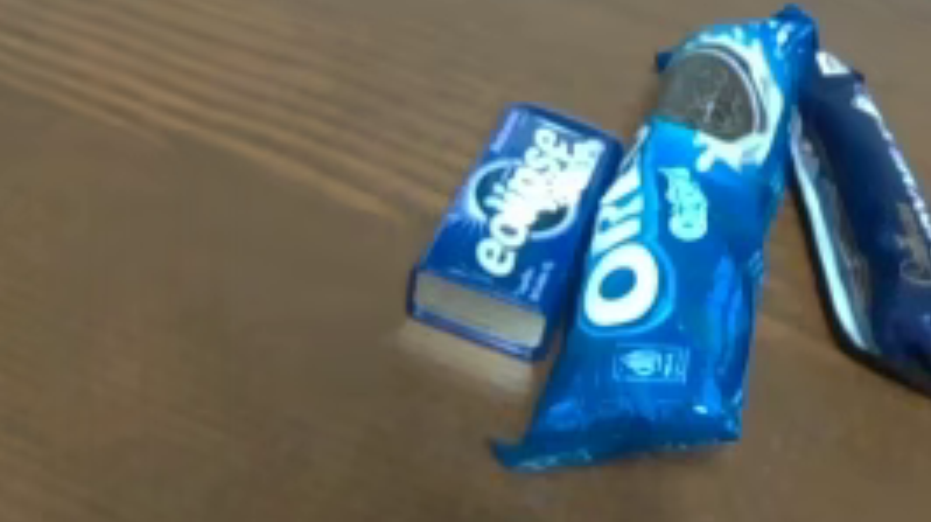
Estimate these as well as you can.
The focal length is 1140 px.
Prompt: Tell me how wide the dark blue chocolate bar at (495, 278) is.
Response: Looks like 3.7 centimeters.

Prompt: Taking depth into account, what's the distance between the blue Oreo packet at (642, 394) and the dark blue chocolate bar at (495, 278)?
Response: The distance is about 5.1 centimeters.

